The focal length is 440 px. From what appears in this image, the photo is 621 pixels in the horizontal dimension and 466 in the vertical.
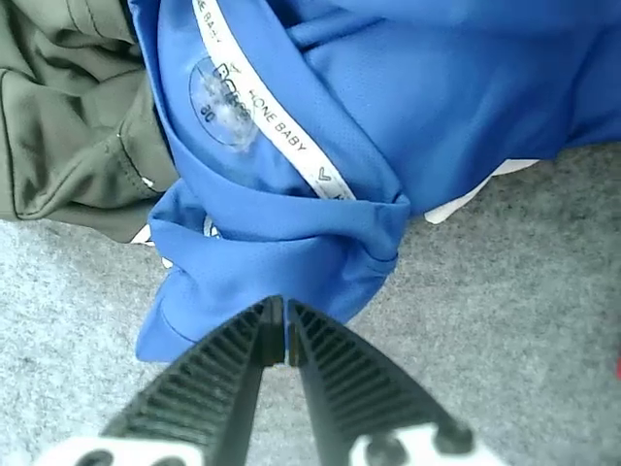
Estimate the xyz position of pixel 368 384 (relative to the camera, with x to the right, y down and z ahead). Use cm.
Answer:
(1.2, 3.1, 9.1)

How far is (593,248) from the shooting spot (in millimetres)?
201

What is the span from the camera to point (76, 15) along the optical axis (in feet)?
0.54

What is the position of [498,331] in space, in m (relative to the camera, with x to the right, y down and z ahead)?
(0.092, 0.047, 0.213)

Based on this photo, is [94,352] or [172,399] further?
[94,352]

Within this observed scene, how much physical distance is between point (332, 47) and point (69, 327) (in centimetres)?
21.4

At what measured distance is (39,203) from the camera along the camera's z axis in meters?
0.18

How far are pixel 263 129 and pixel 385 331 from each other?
0.416 feet

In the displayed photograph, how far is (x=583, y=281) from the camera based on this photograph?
20.3 centimetres

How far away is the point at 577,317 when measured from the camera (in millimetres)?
206

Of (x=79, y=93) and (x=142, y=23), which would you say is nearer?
(x=142, y=23)

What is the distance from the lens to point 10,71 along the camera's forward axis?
7.38 inches

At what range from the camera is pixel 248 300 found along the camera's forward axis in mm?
138

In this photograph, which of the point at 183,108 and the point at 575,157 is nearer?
the point at 183,108

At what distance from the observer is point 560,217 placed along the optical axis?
201mm

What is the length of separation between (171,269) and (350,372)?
8.8 cm

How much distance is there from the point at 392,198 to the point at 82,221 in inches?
5.47
